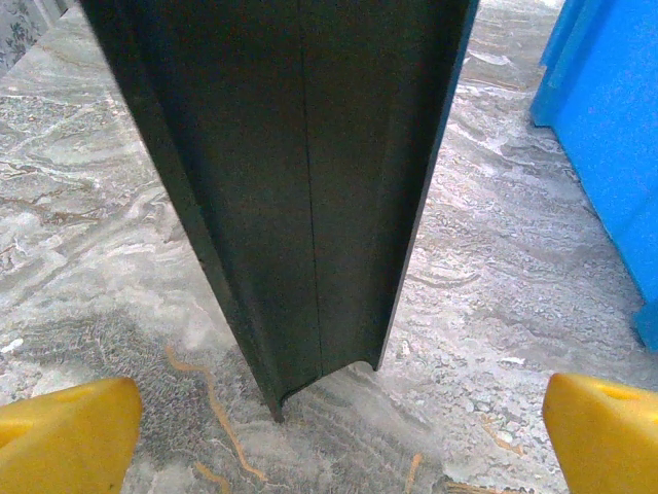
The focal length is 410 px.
In the end effector's frame, what displacement reaches the black bar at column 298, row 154, in inches?
Answer: 0.3 in left; 2.3 in up; 0.3 in back.
